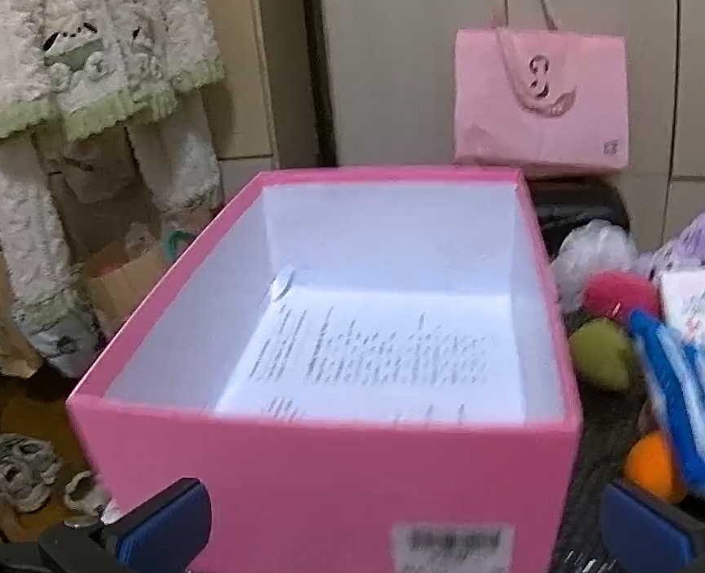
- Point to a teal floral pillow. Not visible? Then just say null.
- null
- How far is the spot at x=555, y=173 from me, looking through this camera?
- 106.0 cm
